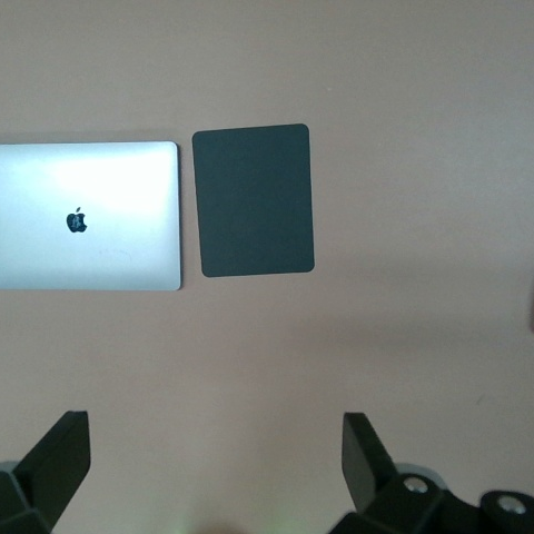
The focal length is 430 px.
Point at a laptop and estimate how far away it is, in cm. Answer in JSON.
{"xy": [77, 216], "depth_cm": 62.6}
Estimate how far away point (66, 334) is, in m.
0.662
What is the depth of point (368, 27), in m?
0.575
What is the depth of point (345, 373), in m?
0.649
